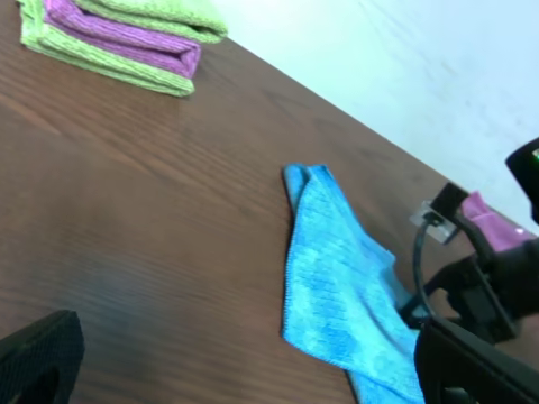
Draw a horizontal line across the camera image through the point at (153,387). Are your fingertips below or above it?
above

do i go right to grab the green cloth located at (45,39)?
no

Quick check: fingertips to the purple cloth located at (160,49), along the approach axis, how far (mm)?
about 302 millimeters

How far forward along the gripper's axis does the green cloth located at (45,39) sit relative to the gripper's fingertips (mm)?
about 254 millimeters

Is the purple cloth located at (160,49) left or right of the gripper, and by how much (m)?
0.082 meters to the left

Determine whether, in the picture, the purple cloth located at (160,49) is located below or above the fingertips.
above

